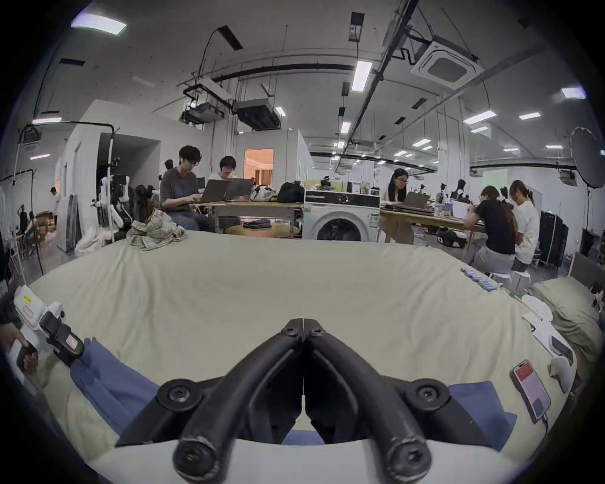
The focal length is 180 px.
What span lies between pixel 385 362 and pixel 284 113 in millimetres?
8324

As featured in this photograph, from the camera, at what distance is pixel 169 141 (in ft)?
11.651

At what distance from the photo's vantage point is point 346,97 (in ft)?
18.167

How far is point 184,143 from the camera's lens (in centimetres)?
409.0

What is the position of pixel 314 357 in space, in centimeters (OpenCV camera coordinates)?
(0.6, 5.4, 7.3)

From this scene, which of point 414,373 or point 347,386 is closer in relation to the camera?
point 347,386

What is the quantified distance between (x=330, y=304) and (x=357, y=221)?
1017mm

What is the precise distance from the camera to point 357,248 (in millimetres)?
856

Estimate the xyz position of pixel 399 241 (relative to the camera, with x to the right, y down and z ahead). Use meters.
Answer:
(1.078, -0.008, 1.801)

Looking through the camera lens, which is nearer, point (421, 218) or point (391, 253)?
point (391, 253)

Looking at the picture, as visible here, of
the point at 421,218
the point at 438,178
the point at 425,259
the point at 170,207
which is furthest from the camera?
the point at 438,178

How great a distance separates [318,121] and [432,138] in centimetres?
476.3

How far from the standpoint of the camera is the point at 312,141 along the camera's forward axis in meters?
7.079

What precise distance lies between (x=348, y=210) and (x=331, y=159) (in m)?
7.012

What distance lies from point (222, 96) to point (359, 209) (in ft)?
15.621

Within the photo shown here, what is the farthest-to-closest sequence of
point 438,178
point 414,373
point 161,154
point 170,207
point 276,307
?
point 438,178 > point 161,154 > point 170,207 > point 276,307 > point 414,373

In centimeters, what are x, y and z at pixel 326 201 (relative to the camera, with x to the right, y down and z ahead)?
(18.0, -30.1, 128.4)

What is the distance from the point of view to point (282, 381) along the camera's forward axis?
0.063 m

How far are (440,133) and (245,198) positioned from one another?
23.171 ft

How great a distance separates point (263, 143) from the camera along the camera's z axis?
5584mm

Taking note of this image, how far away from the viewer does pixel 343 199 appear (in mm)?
1268

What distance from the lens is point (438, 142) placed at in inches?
183.92

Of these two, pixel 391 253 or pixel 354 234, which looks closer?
pixel 391 253
